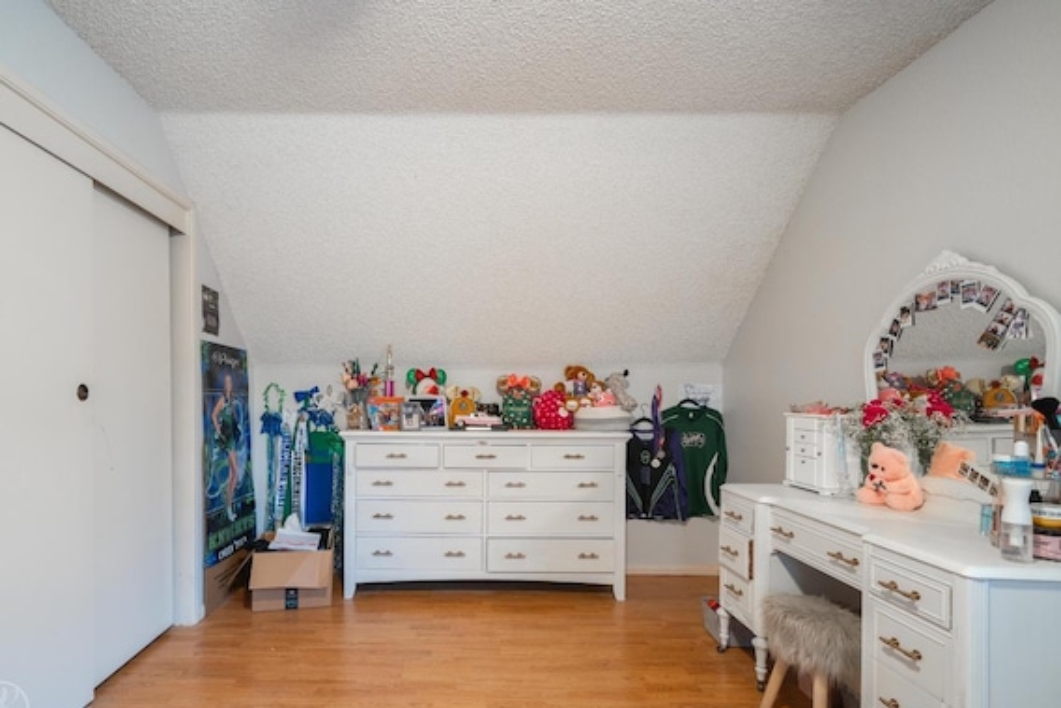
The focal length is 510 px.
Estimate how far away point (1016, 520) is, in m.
1.283
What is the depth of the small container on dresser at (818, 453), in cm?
211.7
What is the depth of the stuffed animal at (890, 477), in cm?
185.2
